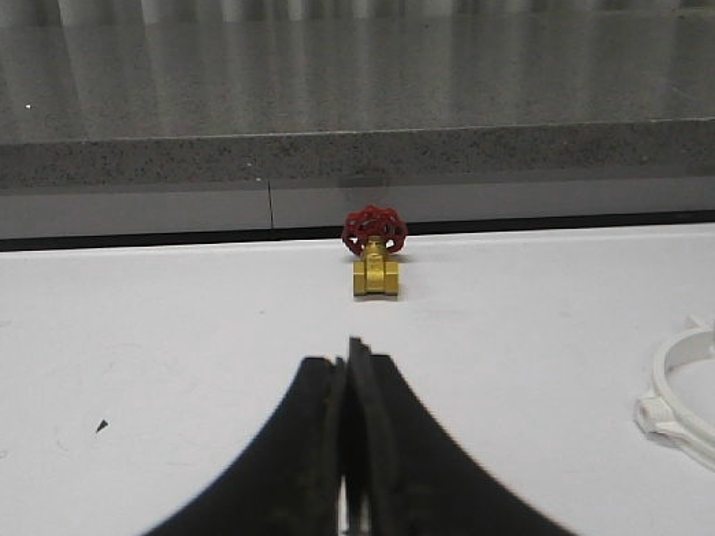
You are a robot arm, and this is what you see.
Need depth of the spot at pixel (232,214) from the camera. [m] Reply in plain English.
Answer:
Depth: 0.573 metres.
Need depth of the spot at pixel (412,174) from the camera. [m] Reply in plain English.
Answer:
Depth: 0.555 metres.
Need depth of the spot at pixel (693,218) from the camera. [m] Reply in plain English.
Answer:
Depth: 0.593 metres.
